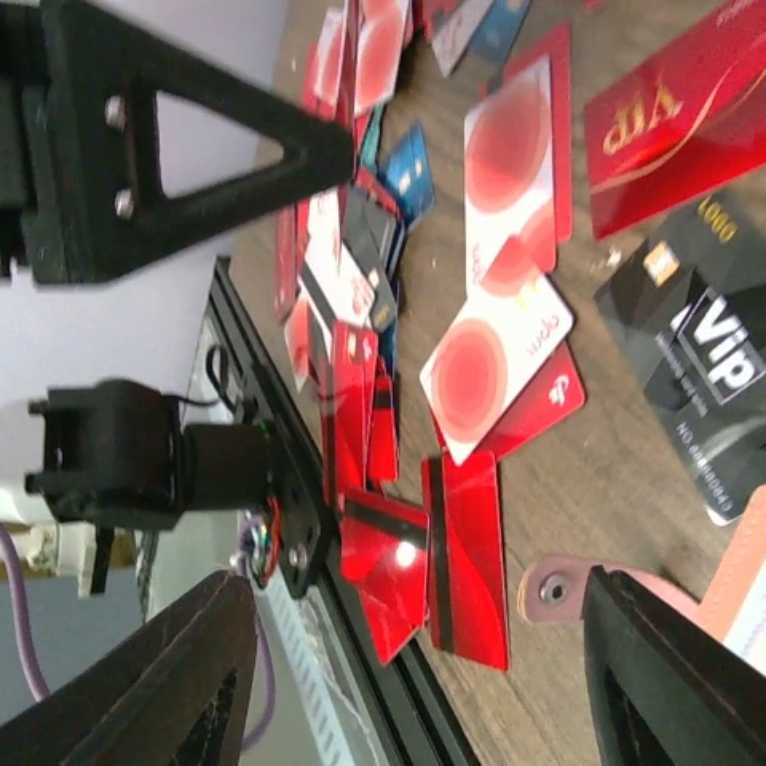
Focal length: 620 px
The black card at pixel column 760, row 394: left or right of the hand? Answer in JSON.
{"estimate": "right"}
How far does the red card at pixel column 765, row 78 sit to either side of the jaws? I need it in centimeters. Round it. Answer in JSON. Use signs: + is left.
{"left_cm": -9}
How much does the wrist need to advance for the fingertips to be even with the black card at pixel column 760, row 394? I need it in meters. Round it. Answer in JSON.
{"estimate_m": 0.08}
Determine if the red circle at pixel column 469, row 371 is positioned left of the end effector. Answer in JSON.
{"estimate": false}
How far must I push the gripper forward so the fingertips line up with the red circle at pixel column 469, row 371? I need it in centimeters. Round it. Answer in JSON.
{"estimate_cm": 17}
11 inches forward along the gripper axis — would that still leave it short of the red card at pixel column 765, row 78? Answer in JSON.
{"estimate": false}
